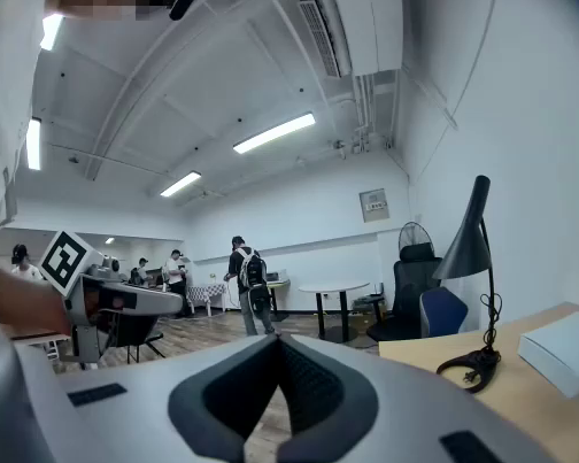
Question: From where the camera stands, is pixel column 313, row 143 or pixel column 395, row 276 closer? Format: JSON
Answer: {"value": "pixel column 395, row 276"}

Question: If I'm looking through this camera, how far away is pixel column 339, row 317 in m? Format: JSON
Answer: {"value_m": 2.9}

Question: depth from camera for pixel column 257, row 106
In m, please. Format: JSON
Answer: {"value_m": 2.3}

